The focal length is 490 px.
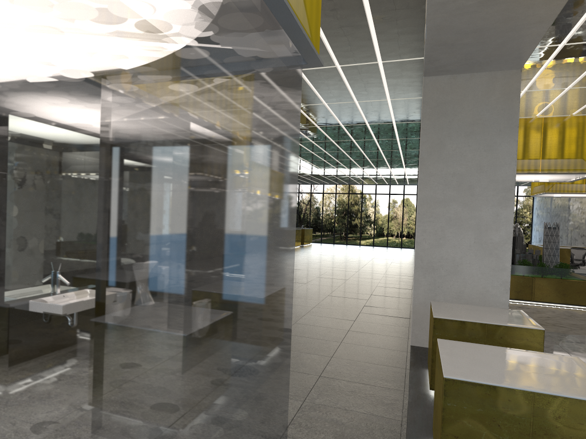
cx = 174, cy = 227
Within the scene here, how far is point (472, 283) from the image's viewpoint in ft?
30.6

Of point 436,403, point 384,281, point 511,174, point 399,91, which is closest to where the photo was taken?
point 436,403

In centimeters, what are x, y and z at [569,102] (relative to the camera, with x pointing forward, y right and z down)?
(1331, 1079, -339)

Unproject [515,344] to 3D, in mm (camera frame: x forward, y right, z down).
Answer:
(6493, 4528, 1571)

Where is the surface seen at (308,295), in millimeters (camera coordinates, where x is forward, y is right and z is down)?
(15682, 4289, 2196)

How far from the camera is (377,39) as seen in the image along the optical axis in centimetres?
922

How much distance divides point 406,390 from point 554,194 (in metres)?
24.1

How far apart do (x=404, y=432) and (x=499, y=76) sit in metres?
7.09

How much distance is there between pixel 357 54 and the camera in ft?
33.0

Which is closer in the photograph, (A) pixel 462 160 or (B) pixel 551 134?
(A) pixel 462 160

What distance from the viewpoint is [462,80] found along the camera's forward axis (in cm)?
938

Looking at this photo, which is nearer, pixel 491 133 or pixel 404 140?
pixel 491 133

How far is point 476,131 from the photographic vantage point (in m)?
9.28

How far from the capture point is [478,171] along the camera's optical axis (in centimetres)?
928

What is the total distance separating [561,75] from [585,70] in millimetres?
486

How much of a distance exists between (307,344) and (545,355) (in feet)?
15.7

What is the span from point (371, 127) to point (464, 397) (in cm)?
1539

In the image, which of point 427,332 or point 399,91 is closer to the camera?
point 427,332

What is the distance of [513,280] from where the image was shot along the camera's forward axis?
1589 centimetres

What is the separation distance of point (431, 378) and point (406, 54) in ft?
21.4

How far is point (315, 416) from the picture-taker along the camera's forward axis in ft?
20.0

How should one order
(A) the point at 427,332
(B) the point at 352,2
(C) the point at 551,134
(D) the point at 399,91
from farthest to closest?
(C) the point at 551,134 > (D) the point at 399,91 > (A) the point at 427,332 > (B) the point at 352,2

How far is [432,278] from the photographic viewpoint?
9.64 metres
